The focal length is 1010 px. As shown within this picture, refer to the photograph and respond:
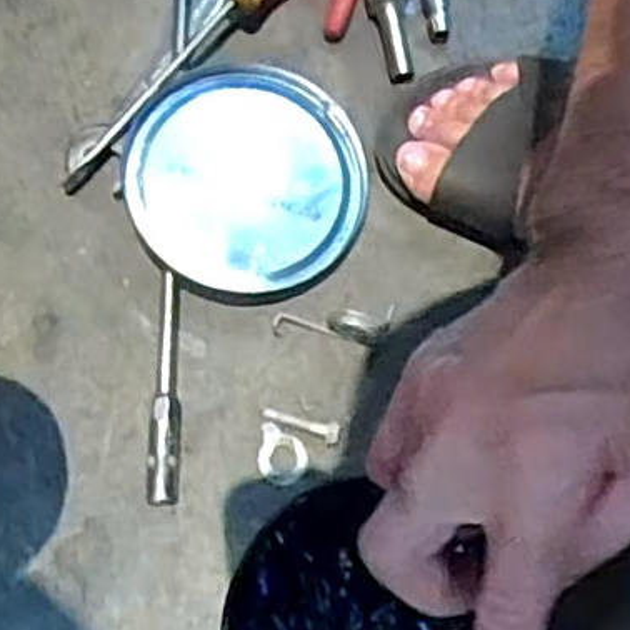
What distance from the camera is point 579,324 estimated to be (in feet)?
1.003

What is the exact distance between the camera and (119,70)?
1.847 feet

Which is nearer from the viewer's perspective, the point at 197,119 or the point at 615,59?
the point at 615,59

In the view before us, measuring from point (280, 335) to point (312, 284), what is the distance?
3.1 cm

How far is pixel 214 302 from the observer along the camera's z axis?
52.3 centimetres

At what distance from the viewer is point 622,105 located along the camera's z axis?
0.323 m

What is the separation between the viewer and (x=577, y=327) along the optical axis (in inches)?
12.02

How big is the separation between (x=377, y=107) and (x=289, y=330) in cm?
13.3

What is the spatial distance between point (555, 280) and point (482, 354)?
3.5 cm

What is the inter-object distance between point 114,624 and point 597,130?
0.318 metres

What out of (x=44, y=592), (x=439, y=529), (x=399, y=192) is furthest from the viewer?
(x=399, y=192)

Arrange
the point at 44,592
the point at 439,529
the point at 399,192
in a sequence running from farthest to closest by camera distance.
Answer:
1. the point at 399,192
2. the point at 44,592
3. the point at 439,529

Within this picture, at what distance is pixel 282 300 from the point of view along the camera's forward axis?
52.5 cm

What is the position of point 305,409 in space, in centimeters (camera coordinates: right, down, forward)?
(-0.5, 4.7, 51.8)

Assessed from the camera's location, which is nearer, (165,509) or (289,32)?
(165,509)

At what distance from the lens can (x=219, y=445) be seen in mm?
510

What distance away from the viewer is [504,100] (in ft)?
1.707

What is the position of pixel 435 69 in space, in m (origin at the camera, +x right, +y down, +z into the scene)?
(0.068, -0.139, 0.556)

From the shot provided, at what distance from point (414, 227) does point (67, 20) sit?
0.779ft

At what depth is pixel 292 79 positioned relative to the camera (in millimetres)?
546

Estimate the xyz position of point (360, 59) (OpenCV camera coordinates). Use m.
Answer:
(0.026, -0.147, 0.564)

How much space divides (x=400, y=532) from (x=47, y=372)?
265 mm
